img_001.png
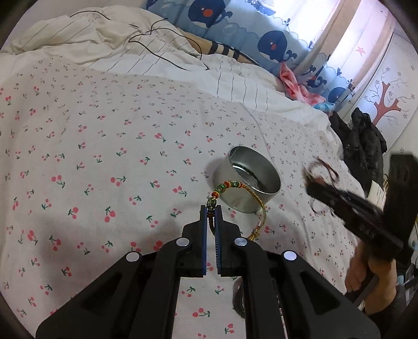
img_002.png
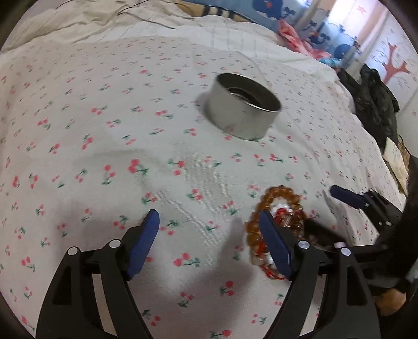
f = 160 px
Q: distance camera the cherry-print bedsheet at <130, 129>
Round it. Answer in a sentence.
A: That's 14 centimetres.
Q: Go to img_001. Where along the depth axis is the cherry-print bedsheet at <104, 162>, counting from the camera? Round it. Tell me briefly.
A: About 17 centimetres.
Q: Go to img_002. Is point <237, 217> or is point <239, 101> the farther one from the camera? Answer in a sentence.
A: My answer is point <239, 101>.
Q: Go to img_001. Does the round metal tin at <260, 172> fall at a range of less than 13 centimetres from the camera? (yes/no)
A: no
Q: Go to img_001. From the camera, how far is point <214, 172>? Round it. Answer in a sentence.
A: Point <214, 172> sits about 25 centimetres away.
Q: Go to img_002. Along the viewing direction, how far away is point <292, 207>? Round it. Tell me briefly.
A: Roughly 15 centimetres from the viewpoint.
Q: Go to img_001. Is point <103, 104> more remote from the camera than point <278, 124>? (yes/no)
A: no
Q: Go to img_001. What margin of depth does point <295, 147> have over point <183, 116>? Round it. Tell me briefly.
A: 14 centimetres farther.
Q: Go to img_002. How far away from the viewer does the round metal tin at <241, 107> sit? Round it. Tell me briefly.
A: About 16 centimetres.
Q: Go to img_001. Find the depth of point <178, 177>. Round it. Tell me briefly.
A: Roughly 21 centimetres from the viewpoint.
